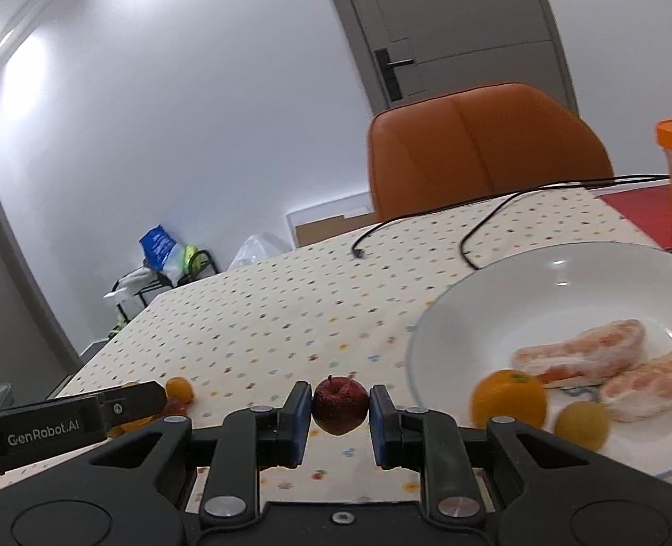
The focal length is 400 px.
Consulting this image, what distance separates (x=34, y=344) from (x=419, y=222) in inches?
109.61

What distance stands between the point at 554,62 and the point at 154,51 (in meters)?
1.808

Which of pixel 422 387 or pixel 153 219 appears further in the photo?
pixel 153 219

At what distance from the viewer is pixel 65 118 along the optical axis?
1788 millimetres

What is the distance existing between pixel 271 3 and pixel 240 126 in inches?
23.05

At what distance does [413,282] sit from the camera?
0.372 metres

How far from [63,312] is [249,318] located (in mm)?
2676

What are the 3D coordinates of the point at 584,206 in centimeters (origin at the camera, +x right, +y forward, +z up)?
(28.9, 39.9, 8.2)

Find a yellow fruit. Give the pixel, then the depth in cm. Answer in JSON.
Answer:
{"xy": [581, 425], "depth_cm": 14.2}

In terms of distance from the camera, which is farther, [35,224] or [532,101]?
[35,224]

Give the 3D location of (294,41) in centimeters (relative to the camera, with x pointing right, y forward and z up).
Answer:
(-18.0, 149.1, 98.6)

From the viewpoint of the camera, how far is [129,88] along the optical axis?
1673 millimetres

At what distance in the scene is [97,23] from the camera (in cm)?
153.4

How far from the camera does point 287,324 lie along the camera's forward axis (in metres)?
0.380

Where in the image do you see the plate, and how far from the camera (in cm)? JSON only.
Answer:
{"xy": [572, 286], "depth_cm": 24.8}

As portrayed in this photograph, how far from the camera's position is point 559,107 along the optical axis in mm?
612

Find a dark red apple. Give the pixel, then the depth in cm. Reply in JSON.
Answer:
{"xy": [340, 406], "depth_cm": 12.4}

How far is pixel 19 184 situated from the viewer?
6.633ft

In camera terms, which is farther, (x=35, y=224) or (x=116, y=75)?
(x=35, y=224)

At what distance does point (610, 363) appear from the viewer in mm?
169
